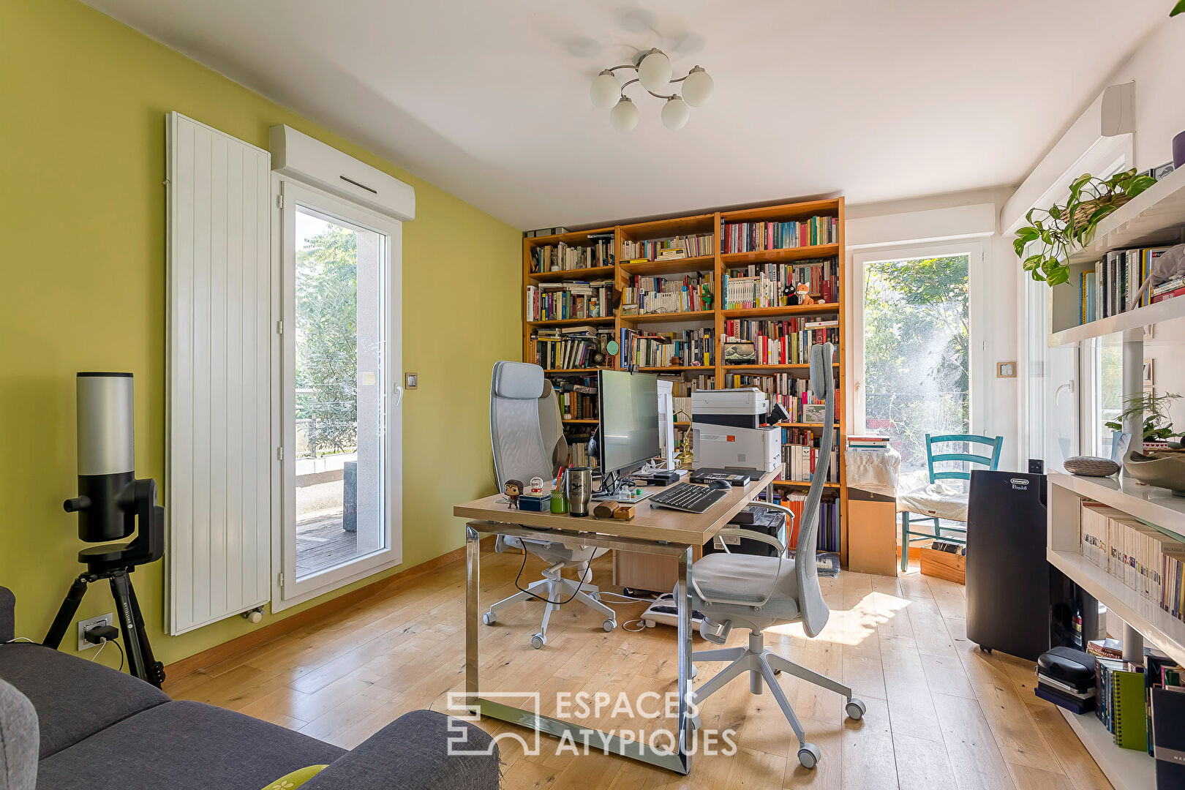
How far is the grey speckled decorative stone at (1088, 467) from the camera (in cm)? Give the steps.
Endpoints: (1063, 463), (1119, 468)
Actual size: about 17.9 cm
Apparent size = sqrt((1119 - 1063)^2 + (468 - 463)^2) = 56 px
Focal length: about 570 px
Depth = focal length * actual size / apparent size = 570 * 17.9 / 56 = 182.2 cm
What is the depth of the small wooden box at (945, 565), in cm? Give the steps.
Endpoints: (919, 560), (965, 570)
Actual size: about 29.8 cm
Apparent size = sqrt((965 - 919)^2 + (570 - 560)^2) = 47 px
Depth = focal length * actual size / apparent size = 570 * 29.8 / 47 = 361.4 cm
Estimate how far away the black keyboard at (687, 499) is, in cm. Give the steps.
Endpoints: (648, 498), (725, 491)
Actual size: about 28.1 cm
Apparent size = sqrt((725 - 648)^2 + (498 - 491)^2) = 77 px
Depth = focal length * actual size / apparent size = 570 * 28.1 / 77 = 208.0 cm
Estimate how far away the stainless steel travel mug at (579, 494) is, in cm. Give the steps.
Endpoints: (579, 466), (579, 516)
Actual size: about 16.7 cm
Apparent size = 516 - 466 = 50 px
Depth = focal length * actual size / apparent size = 570 * 16.7 / 50 = 190.4 cm
